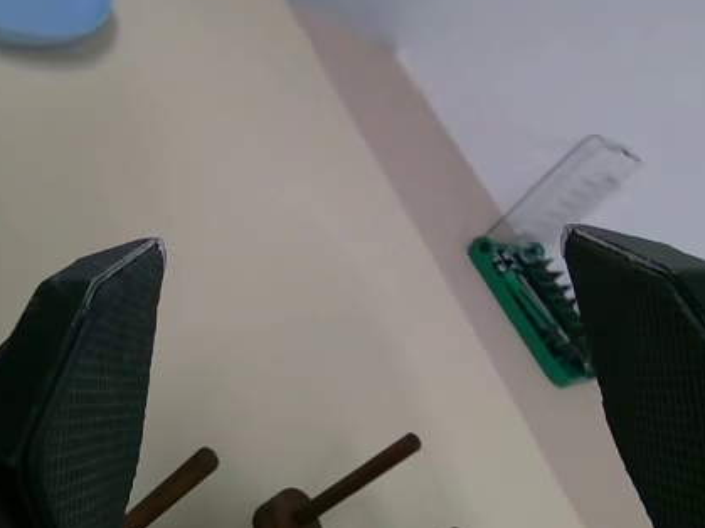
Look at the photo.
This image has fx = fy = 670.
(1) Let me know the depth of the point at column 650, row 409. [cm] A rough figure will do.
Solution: Somewhere near 8 centimetres.
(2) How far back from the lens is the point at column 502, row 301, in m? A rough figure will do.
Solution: Around 0.62 metres.
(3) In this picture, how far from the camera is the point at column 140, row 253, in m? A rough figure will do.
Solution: The camera is 0.09 metres from the point at column 140, row 253.
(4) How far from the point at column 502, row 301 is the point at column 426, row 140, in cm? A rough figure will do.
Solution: The distance is about 23 centimetres.
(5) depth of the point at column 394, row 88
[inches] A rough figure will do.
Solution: I'd estimate 32 inches.
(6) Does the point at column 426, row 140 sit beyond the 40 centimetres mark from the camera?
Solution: yes
